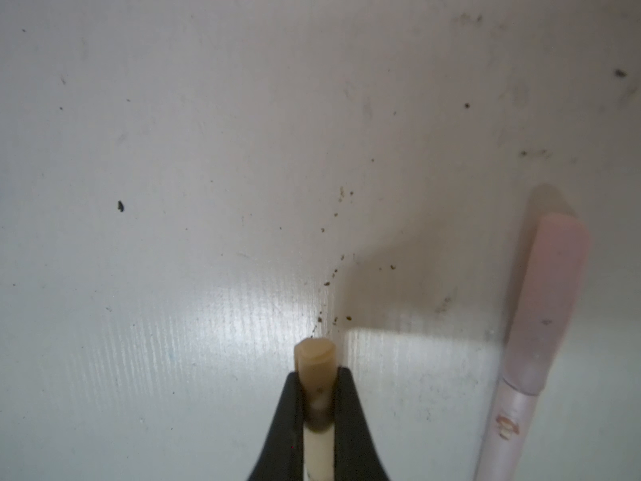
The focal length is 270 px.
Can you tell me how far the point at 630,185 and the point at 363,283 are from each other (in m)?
0.091

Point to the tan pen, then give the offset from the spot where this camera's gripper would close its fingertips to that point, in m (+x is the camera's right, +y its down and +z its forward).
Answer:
(315, 354), offset (0.001, -0.015, -0.012)

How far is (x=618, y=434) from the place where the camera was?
10.8 centimetres

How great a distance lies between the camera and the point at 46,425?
16.3 cm

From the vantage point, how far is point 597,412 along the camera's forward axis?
10.7 cm

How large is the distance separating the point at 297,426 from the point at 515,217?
0.094 metres

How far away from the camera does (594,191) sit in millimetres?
89

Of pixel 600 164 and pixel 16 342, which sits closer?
pixel 600 164

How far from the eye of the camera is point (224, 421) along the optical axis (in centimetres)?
13.9

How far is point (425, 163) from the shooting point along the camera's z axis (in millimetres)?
95

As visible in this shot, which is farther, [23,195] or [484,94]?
[23,195]

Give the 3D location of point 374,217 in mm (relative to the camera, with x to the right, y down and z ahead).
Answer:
(21, -8, 102)

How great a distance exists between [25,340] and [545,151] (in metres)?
0.257

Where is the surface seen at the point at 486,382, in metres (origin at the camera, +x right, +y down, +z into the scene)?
(0.067, 0.054, 0.112)

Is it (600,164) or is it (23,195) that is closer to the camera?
(600,164)

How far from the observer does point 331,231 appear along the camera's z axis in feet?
0.348

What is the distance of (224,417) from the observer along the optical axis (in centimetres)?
13.9

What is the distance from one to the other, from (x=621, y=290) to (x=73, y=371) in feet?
0.824
